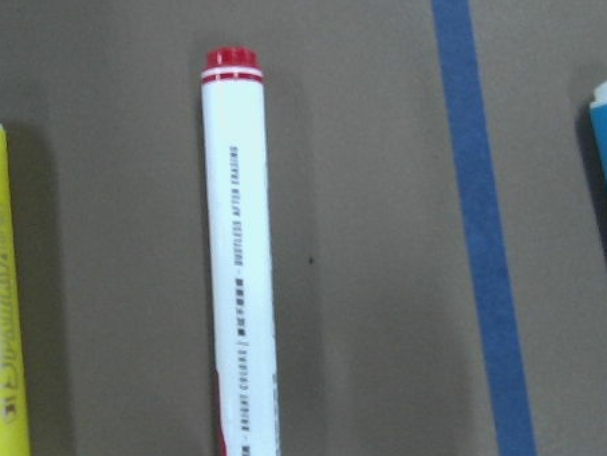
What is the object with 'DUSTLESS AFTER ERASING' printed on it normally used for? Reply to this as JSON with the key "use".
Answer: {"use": "writing on a whiteboard"}
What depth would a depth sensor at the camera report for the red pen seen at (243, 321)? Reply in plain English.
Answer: Around 15.3 centimeters.
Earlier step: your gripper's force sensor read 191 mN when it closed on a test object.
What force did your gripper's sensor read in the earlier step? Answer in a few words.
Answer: 191 mN
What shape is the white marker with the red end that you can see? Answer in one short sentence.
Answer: It is a long, thin cylinder.
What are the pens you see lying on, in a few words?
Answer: A grey-brown surface
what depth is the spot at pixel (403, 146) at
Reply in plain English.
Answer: Around 16.7 centimeters.
